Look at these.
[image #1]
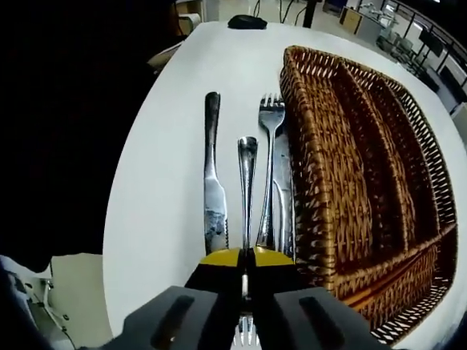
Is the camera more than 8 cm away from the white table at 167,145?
yes
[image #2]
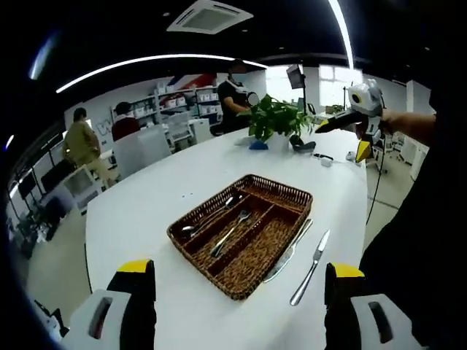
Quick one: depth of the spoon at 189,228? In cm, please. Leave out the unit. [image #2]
39.6
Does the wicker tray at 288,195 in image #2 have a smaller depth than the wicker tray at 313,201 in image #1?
no
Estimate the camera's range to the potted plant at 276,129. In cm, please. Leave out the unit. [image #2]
77.3
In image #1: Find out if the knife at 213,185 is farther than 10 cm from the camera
yes
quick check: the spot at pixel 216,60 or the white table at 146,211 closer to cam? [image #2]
white table at 146,211
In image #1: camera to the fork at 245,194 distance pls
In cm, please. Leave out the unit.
14.7
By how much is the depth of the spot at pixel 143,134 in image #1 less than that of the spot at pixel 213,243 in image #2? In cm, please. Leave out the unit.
18.1
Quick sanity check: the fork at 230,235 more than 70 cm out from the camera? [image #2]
no
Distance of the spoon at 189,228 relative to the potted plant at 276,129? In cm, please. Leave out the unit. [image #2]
65.6
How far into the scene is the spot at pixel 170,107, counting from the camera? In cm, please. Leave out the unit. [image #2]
385.6
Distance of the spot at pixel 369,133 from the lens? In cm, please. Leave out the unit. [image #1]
13.3
